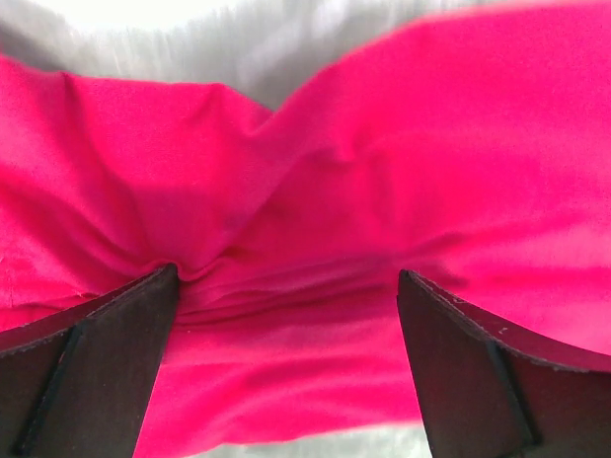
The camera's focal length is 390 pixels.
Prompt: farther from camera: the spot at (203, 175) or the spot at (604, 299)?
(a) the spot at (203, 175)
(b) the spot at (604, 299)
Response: b

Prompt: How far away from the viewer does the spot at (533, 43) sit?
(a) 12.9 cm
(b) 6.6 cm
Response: a

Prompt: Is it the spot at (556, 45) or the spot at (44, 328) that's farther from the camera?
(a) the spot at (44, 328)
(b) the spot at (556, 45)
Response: b

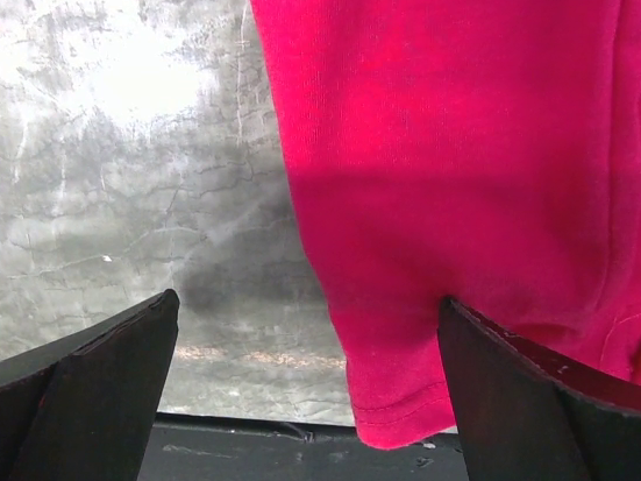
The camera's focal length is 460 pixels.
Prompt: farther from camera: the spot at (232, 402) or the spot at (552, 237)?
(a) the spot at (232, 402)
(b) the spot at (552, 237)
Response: a

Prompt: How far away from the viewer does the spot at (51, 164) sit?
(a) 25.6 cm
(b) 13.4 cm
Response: b

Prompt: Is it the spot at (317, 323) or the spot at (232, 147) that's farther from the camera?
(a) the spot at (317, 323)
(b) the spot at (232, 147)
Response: a

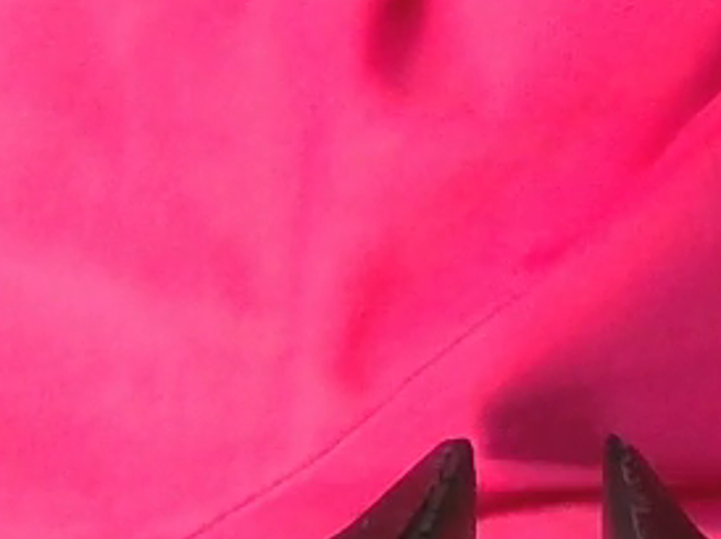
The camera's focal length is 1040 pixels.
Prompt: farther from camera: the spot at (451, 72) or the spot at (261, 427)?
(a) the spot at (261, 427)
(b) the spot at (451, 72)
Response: a

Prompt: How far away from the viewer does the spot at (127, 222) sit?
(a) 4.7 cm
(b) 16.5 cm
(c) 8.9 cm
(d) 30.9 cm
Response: b

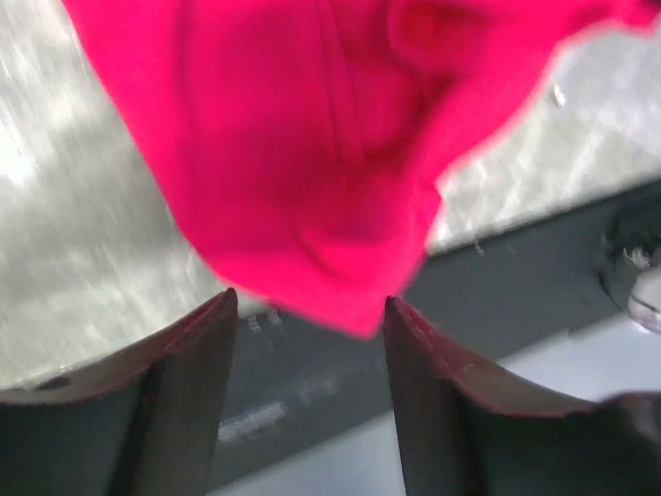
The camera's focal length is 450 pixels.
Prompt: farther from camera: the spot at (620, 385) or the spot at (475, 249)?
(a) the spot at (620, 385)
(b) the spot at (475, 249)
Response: a

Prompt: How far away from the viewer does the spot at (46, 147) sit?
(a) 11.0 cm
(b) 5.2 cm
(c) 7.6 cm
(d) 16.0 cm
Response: d

